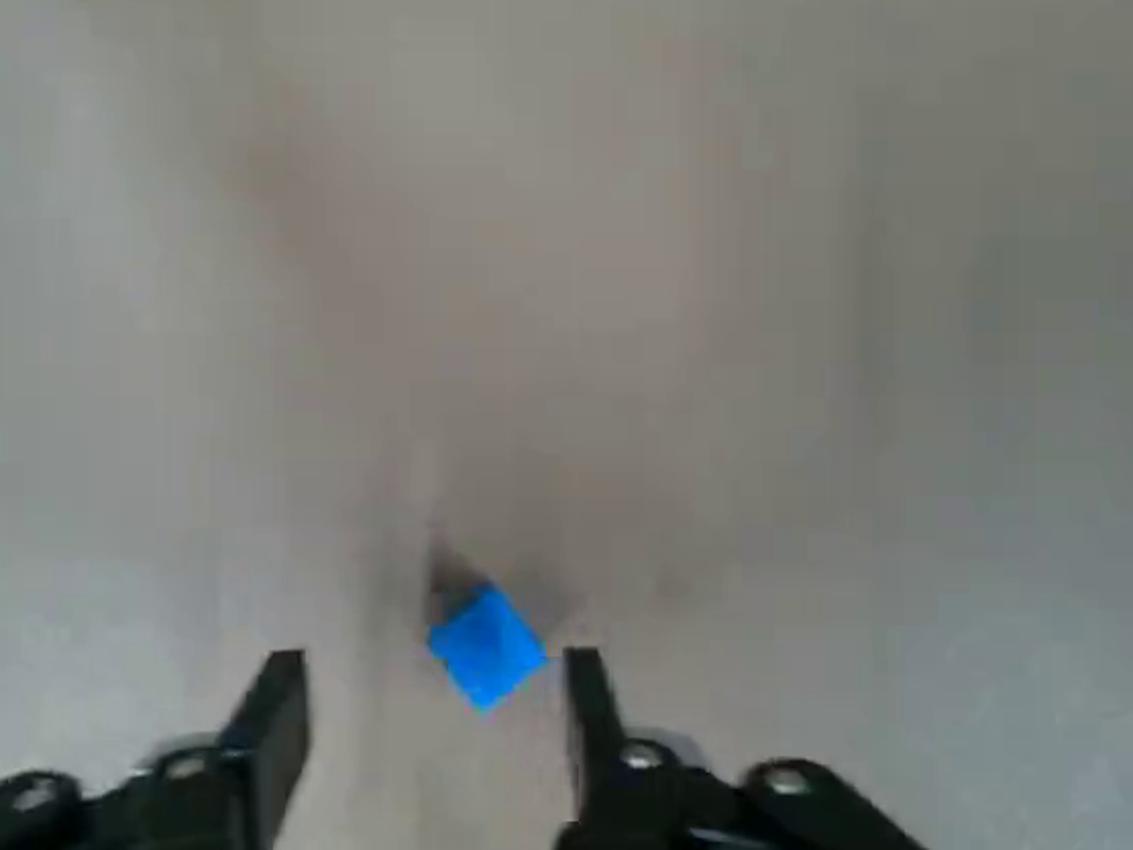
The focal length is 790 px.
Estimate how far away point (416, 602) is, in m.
0.195
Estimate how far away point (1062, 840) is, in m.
0.187
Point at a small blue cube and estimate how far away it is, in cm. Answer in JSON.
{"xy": [488, 647], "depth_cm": 18.4}
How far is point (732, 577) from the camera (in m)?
0.195
